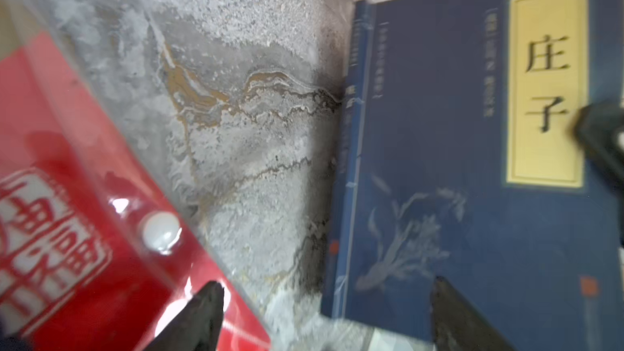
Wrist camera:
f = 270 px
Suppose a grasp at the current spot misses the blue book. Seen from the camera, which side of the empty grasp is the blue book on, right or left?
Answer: right
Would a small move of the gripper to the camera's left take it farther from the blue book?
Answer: yes
